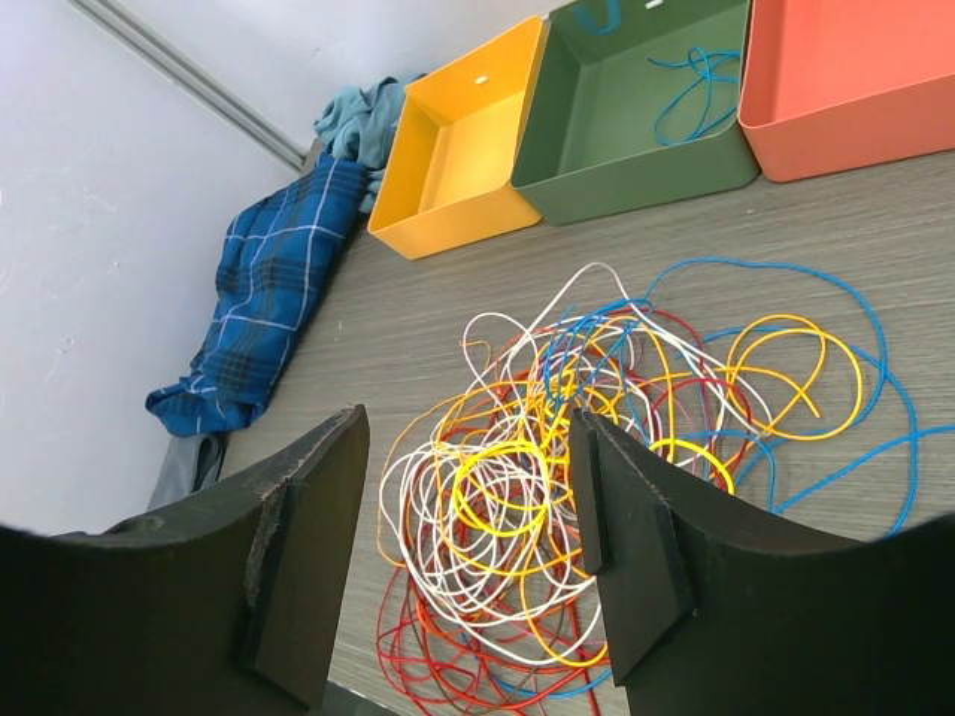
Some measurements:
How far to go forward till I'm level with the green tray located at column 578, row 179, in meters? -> 0.302
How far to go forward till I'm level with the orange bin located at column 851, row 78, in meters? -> 0.313
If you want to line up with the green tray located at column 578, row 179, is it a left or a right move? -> right
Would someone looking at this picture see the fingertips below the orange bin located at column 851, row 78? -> yes
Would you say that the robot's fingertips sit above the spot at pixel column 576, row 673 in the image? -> yes
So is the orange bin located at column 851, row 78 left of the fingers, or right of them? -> right
